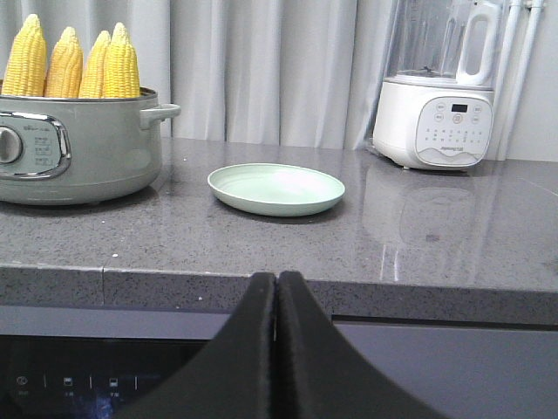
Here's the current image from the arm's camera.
1. What's the distance to the point at (91, 43) from the camera position? A rough figure will do.
About 92 centimeters
2. What's the distance to the point at (314, 236) from the camera position? A rough figure will do.
About 52 centimeters
3. How far does the point at (314, 236) sit from the point at (275, 194)? A rough figure will do.
About 14 centimeters
